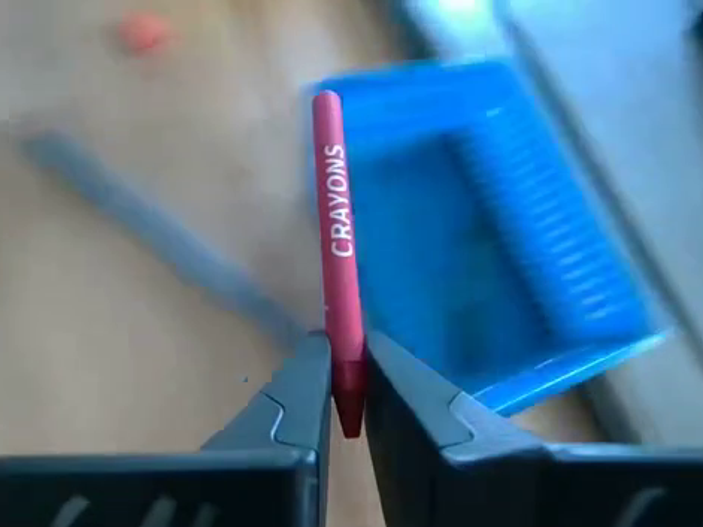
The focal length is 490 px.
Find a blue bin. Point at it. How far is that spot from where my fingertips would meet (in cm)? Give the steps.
Where the fingertips would meet: at (351, 351), depth ~ 10.9 cm
Blue bin: at (499, 290), depth ~ 25.2 cm
Forward = object depth - fingertip depth = 25.2 - 10.9 = 14.3 cm
Right of the fingertips ~ 9.1 cm
Down from the fingertips ~ -0.8 cm
Straight-line distance = sqrt(forward**2 + right**2 + down**2) = sqrt(14.3**2 + 9.1**2 + (-0.8)**2) = 17.0 cm
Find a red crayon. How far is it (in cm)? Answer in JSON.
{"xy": [336, 321], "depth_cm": 10.0}
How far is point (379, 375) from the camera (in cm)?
8.5
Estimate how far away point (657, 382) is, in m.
0.27
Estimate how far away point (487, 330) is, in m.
0.24
